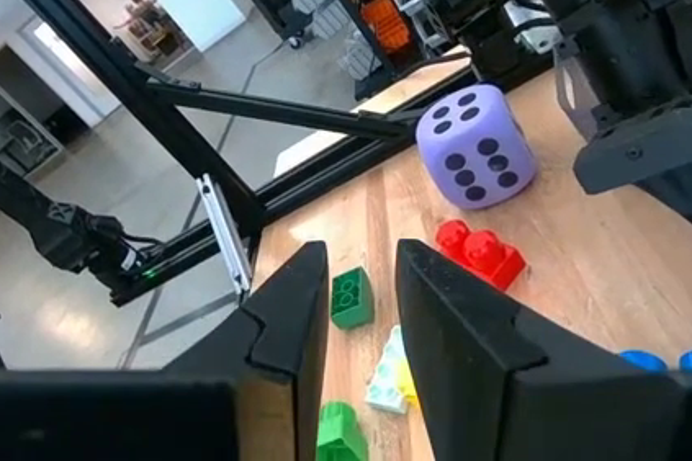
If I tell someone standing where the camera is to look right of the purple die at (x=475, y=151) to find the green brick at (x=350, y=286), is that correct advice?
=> no
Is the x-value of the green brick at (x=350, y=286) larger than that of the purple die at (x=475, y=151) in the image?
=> no
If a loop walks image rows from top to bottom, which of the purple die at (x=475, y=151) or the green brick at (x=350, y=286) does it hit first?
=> the purple die
